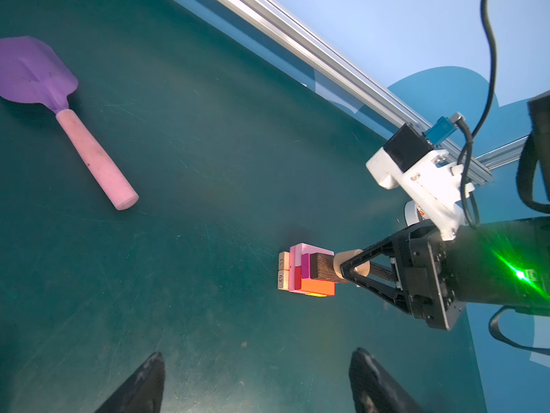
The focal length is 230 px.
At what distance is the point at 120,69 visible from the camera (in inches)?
11.42

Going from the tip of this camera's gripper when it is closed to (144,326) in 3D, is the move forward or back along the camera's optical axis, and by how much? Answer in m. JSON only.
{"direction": "forward", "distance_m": 0.131}

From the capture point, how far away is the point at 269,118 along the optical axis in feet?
1.349

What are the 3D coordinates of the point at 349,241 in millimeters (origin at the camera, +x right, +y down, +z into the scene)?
(134, 62, 432)

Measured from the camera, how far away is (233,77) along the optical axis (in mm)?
393

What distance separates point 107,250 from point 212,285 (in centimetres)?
11.8

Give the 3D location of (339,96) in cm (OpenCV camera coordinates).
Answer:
(13.3, -21.3, 51.8)

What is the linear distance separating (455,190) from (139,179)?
0.312 meters

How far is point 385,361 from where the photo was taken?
395mm

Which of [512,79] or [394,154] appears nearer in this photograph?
[394,154]

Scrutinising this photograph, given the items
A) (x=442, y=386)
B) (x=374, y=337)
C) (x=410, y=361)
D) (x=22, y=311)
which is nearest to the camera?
(x=22, y=311)

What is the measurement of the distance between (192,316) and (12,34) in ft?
1.112

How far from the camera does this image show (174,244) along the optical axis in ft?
0.858

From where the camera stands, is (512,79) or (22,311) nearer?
(22,311)

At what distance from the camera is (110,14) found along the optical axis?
306mm

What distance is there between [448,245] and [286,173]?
0.814 feet

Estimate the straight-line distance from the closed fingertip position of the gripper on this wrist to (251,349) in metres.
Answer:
0.215

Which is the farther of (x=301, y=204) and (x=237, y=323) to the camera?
(x=301, y=204)

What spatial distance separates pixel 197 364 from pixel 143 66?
35.3cm

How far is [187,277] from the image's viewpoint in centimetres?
25.8

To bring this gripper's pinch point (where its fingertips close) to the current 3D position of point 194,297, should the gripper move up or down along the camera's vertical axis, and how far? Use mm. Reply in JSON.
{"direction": "down", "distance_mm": 41}

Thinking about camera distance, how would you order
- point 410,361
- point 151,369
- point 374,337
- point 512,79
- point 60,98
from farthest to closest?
point 512,79
point 410,361
point 374,337
point 60,98
point 151,369

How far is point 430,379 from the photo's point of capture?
44.8 cm

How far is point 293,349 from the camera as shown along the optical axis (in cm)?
30.6

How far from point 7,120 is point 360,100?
51.8 centimetres

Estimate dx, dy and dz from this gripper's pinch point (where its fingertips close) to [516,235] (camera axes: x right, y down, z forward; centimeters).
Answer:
(16.3, -3.9, 7.1)

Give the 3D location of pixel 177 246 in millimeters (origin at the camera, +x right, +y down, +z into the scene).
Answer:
(-116, 45, 262)
